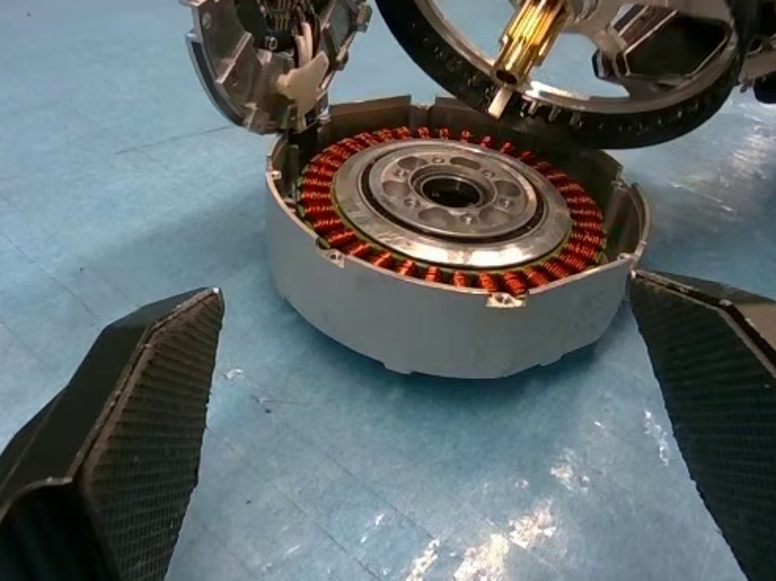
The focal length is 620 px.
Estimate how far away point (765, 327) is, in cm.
7.4
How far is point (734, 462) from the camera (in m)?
0.076
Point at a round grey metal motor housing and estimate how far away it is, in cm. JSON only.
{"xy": [409, 322], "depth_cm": 12.2}
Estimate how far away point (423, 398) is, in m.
0.137
